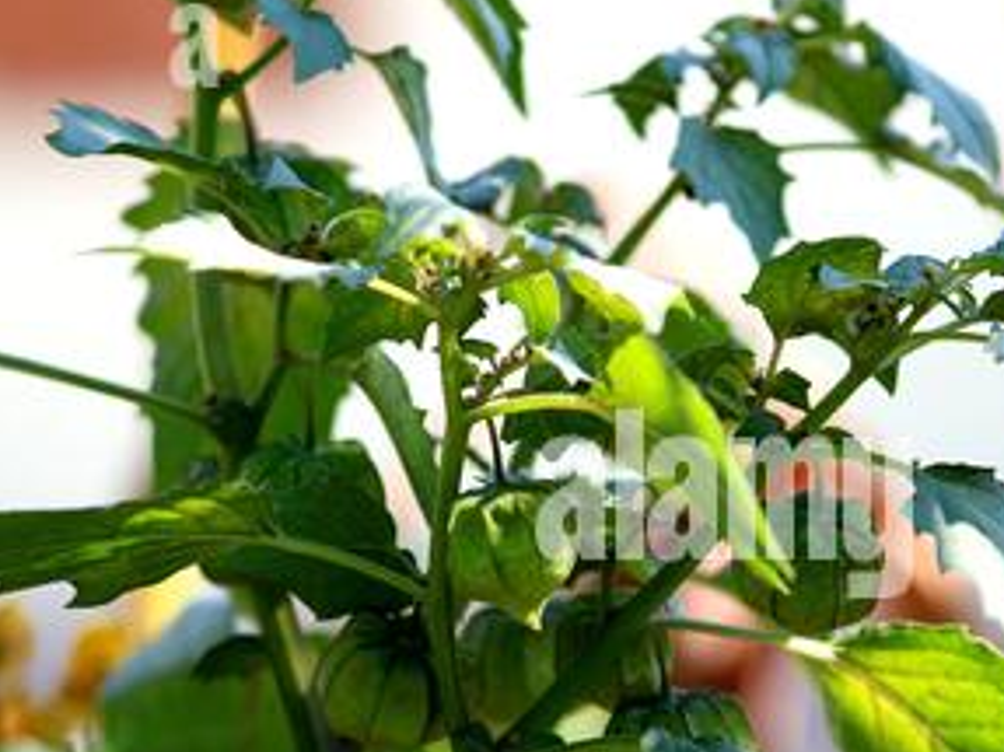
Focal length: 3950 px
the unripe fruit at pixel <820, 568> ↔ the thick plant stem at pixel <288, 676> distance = 12.0 centimeters
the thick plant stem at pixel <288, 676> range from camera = 75.5 centimeters
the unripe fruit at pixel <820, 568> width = 2.2 centimeters
